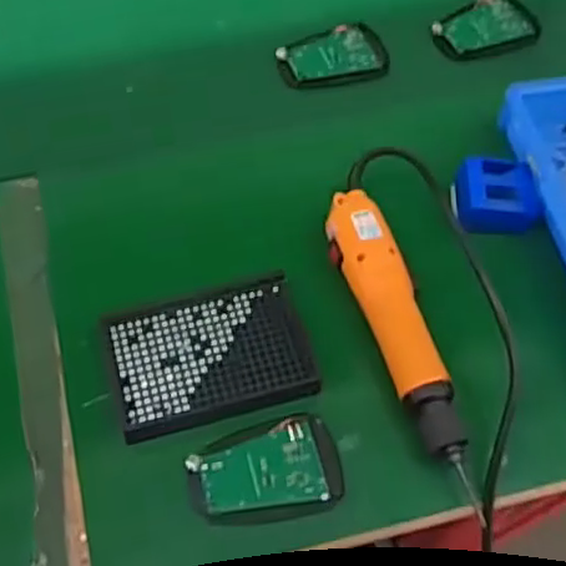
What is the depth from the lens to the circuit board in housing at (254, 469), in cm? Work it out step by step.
Edges: (189, 491), (338, 454)
Actual size parallel to the image plane: about 9.9 cm
Size in the image = sqrt((338 - 189)^2 + (491 - 454)^2) = 154 px
Focal length: about 760 px
Depth = focal length * actual size / size in the image = 760 * 9.9 / 154 = 48.9 cm
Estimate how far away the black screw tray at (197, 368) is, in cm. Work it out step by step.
Edges: (115, 381), (304, 332)
Actual size parallel to the image plane: about 13.5 cm
Size in the image = sqrt((304 - 115)^2 + (381 - 332)^2) = 195 px
Depth = focal length * actual size / size in the image = 760 * 13.5 / 195 = 52.6 cm
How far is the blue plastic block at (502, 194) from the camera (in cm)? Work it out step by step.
Edges: (451, 197), (539, 197)
Actual size parallel to the image plane: about 6.9 cm
Size in the image = 539 - 451 = 88 px
Depth = focal length * actual size / size in the image = 760 * 6.9 / 88 = 59.6 cm
